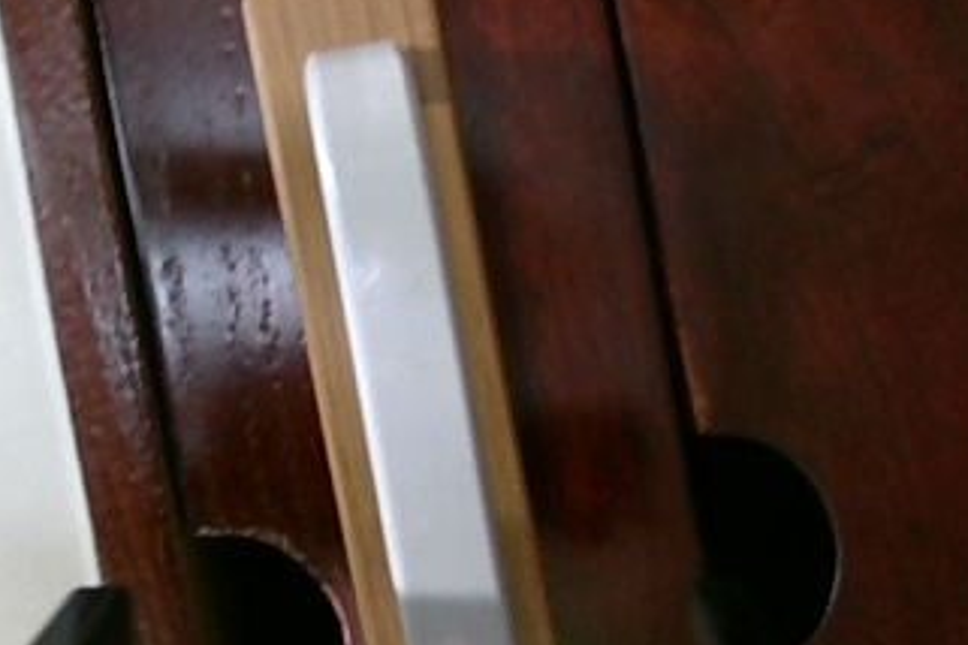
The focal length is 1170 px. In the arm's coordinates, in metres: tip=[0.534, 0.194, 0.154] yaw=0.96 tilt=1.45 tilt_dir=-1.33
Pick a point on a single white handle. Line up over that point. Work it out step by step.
Single white handle: pixel (432, 568)
Spot straight below the gripper: (517, 538)
Error right in the image ≈ 0.004 m
Error up in the image ≈ 0.010 m, after correcting for the viewing angle (in raw pixels, the point is below the landing spot)
Image right, in the arm's axes = (cos(yaw), sin(yaw)) = (cos(0.96), sin(0.96)) = (0.574, 0.819)
Image up, in the arm's axes = (-sin(yaw), cos(yaw)) = (-0.819, 0.574)
Move = error right × image right + error up × image up = 0.004 × (0.574, 0.819) + 0.010 × (-0.819, 0.574) = (-0.006, 0.009) m
Goal = tip + move = (0.534, 0.194) + (-0.006, 0.009) = (0.528, 0.203) m
Distance to move = √((-0.006)² + 0.009²) = 0.011 m
Lined up to begin with (within 0.02 m)? 0.011 < 0.02, so yes
